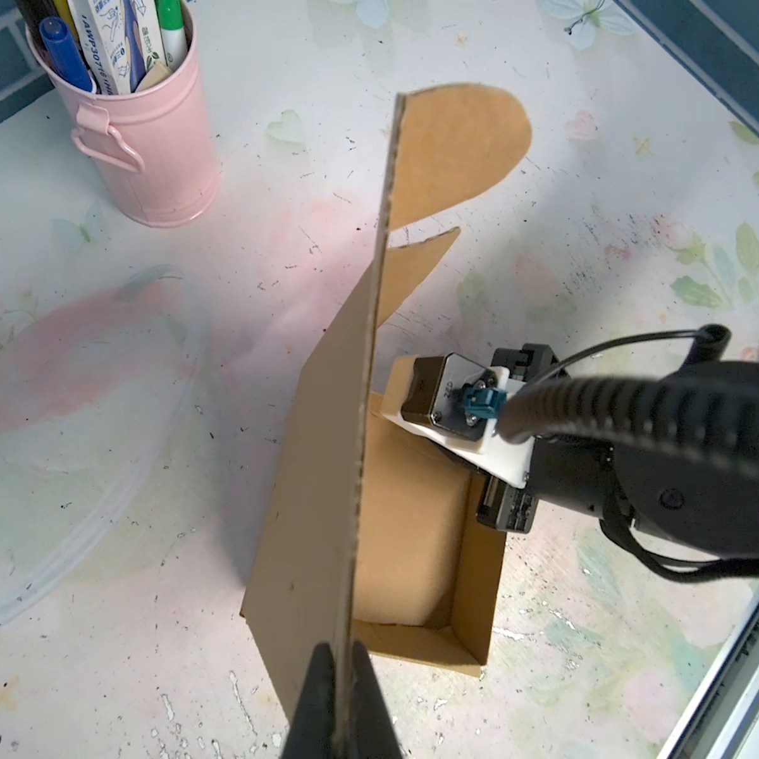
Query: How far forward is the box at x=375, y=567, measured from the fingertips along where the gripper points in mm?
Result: Roughly 177 mm
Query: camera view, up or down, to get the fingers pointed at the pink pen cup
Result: Up
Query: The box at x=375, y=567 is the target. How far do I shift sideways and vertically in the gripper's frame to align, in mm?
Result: Right 33 mm, down 153 mm
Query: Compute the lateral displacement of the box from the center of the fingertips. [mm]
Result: Right 33 mm
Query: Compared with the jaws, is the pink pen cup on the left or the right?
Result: Left
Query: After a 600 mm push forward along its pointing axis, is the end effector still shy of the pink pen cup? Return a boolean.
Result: False
